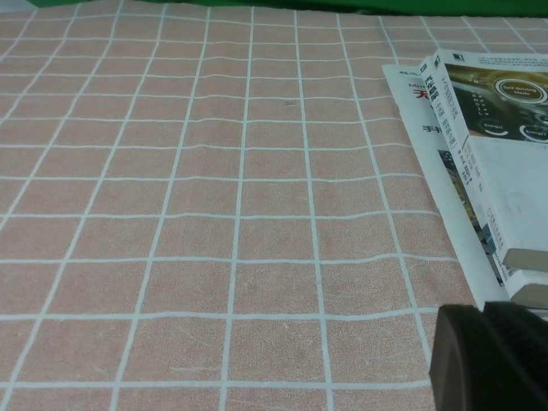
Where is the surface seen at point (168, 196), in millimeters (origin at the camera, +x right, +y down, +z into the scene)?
(-76, -7, 372)

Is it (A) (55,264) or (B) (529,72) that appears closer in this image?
(A) (55,264)

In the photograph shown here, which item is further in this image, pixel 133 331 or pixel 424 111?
pixel 424 111

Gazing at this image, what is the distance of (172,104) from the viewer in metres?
0.473

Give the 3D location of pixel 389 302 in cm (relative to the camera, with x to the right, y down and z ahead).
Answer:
(6.5, 5.5, 29.1)

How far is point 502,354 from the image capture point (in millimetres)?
90

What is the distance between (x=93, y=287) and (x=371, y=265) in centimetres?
16.6

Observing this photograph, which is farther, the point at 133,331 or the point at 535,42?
the point at 535,42

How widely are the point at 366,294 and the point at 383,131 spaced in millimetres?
186

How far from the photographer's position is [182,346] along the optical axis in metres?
0.274

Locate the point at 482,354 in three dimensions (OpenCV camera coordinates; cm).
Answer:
(3.7, 2.7, 9.2)

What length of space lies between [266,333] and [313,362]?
0.031 metres

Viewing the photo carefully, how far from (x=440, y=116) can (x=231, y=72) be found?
0.711ft

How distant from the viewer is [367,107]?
47.0 cm

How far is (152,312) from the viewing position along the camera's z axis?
0.292 m

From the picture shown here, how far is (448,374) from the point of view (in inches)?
3.96

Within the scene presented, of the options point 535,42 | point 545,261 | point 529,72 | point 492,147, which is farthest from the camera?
point 535,42

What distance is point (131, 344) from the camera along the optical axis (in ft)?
0.901

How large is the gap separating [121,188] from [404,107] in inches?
9.87

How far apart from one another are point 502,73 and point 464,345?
15.29 inches

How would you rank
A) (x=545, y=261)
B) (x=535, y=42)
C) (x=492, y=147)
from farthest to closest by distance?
1. (x=535, y=42)
2. (x=492, y=147)
3. (x=545, y=261)

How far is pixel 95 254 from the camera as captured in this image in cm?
32.7

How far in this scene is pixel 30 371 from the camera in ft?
0.863
